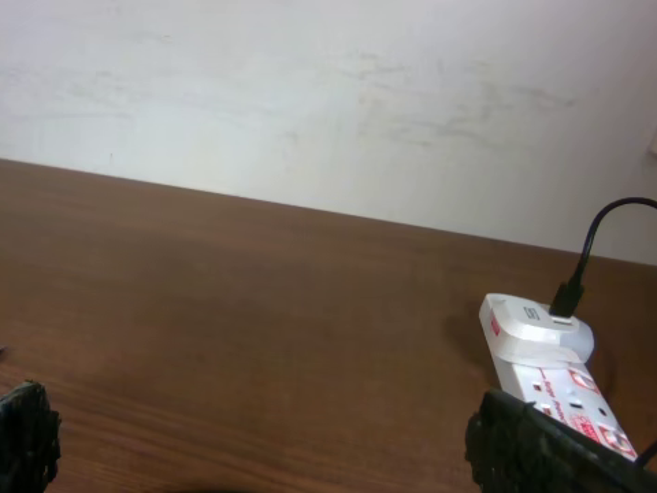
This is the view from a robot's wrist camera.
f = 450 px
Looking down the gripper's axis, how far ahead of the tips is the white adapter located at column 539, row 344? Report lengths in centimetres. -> 20 cm
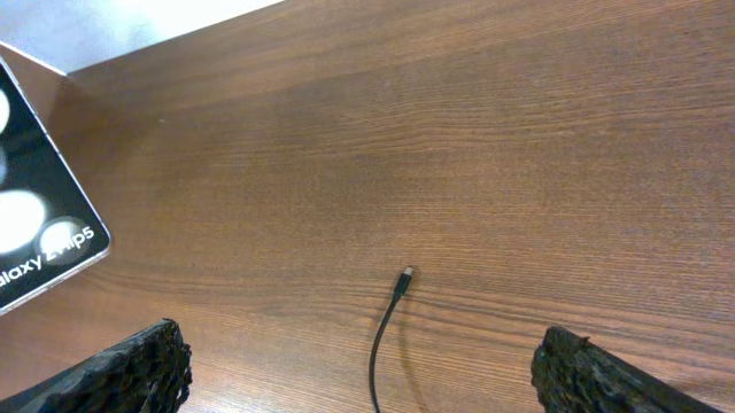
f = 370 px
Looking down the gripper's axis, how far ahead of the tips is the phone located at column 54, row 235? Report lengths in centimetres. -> 10 cm
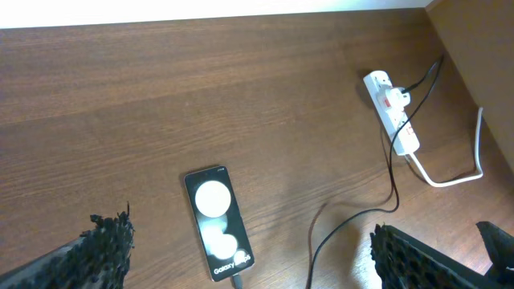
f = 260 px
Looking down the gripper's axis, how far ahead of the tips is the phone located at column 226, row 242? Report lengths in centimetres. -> 22 cm
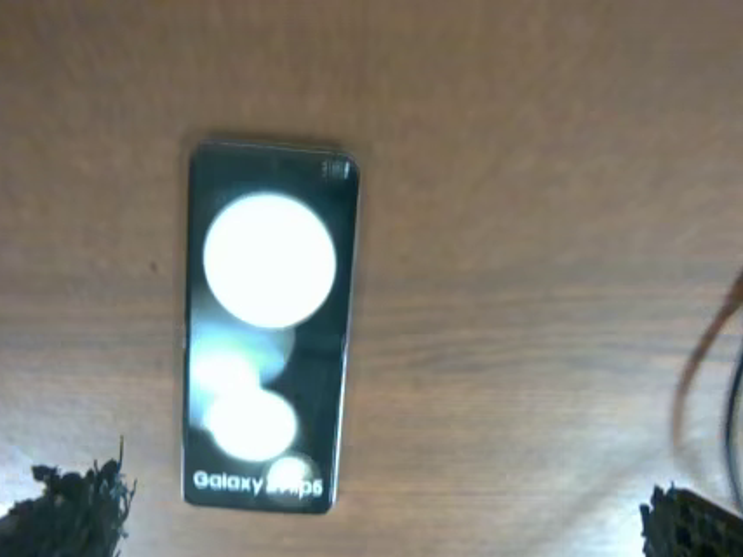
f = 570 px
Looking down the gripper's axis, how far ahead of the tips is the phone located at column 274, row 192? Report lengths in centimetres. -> 17 cm
